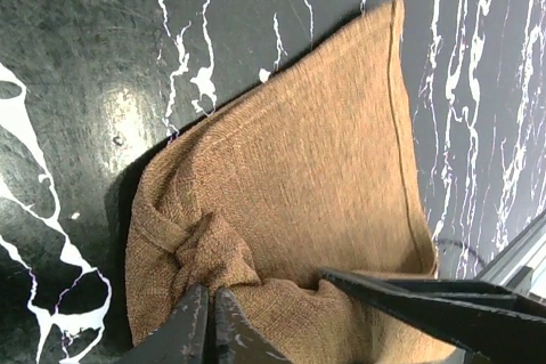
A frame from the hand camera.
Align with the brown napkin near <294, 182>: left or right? right
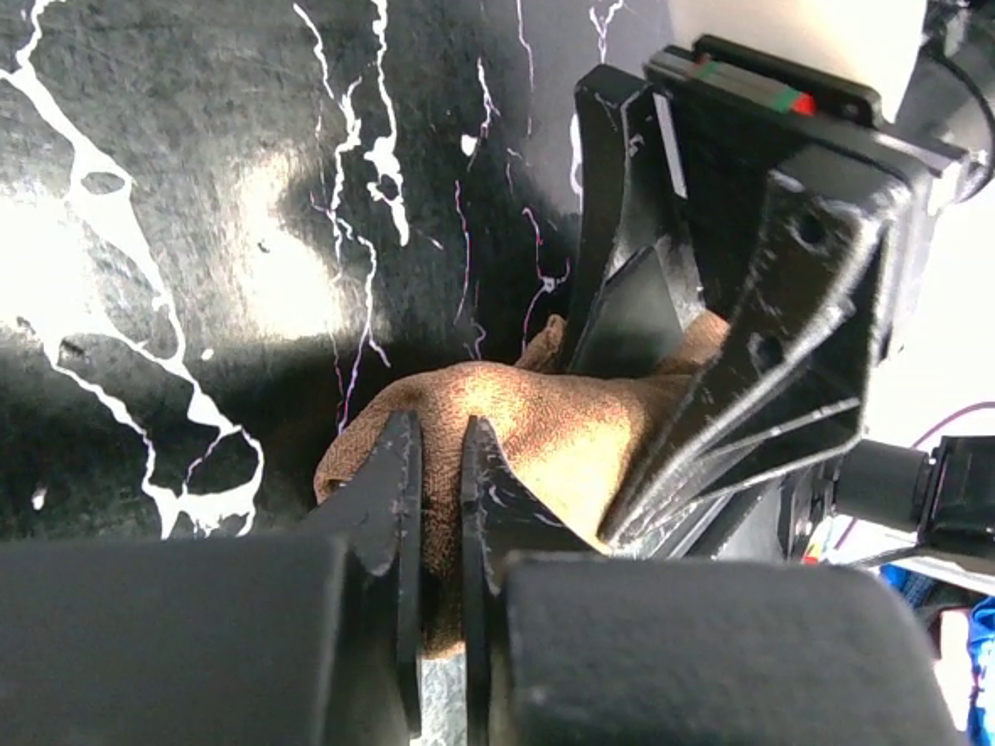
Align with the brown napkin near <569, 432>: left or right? right
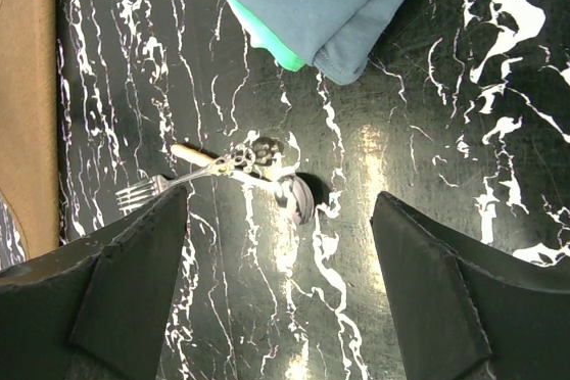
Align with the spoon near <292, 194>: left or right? right
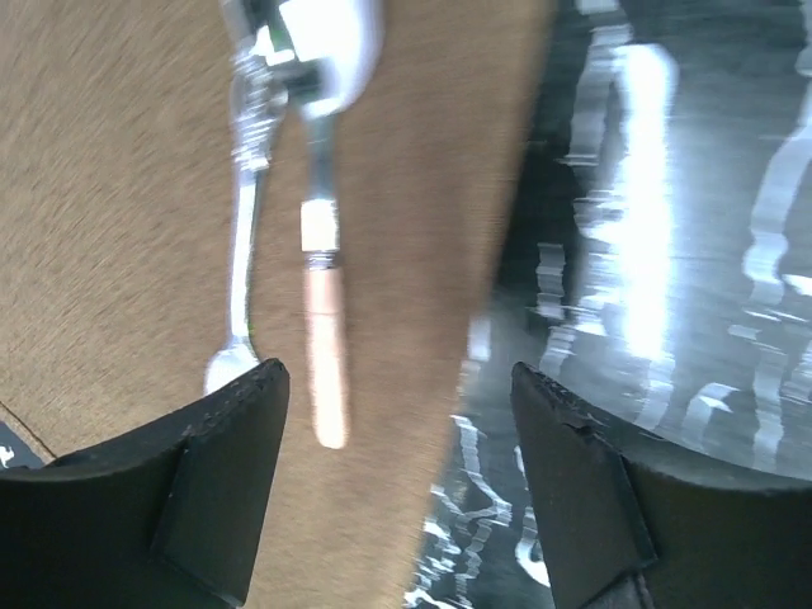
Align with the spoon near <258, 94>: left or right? left
